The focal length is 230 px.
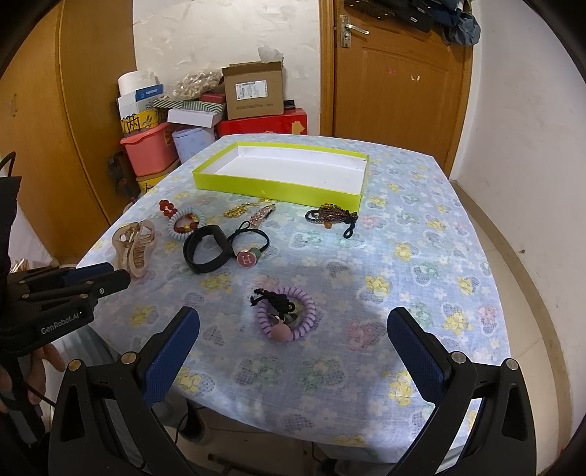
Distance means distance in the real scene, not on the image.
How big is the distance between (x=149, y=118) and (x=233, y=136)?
50.4 centimetres

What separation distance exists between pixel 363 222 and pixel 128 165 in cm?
103.3

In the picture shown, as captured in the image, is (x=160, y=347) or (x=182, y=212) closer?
(x=160, y=347)

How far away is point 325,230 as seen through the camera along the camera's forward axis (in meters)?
0.272

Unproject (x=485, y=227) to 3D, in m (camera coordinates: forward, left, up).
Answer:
(0.971, -1.158, 0.104)

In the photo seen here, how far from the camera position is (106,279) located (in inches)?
5.40

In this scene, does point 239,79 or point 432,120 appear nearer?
point 239,79

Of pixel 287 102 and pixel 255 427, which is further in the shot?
pixel 287 102

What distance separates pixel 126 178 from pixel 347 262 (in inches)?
40.17

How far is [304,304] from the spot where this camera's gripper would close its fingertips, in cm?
7.2

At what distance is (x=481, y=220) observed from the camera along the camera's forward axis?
3.288 ft

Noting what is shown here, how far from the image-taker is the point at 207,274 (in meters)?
0.228

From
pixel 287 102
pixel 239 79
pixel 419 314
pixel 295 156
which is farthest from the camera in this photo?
pixel 287 102

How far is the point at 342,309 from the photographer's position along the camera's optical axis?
19.5cm

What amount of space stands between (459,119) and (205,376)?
1.591 meters

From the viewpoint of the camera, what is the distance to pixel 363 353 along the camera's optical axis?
163 mm

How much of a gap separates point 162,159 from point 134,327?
0.902 meters

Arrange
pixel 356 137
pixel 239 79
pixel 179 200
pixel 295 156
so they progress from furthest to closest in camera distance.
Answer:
pixel 356 137 > pixel 239 79 > pixel 295 156 > pixel 179 200

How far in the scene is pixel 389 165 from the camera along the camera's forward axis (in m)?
0.412

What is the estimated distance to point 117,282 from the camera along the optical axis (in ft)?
0.492

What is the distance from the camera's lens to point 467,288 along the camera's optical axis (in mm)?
196

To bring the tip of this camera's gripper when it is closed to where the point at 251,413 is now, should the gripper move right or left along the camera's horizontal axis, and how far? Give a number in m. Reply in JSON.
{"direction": "left", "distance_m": 0.031}

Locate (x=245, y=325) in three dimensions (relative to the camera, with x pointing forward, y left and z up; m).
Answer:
(0.186, 0.041, -0.070)

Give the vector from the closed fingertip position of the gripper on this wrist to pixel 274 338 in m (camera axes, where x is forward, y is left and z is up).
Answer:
(0.037, 0.014, -0.036)

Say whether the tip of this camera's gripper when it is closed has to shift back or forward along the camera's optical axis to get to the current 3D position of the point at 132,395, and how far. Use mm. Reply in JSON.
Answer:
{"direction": "back", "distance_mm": 87}

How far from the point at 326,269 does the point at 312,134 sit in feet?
3.419

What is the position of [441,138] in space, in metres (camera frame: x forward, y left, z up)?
(1.028, -0.911, 0.651)
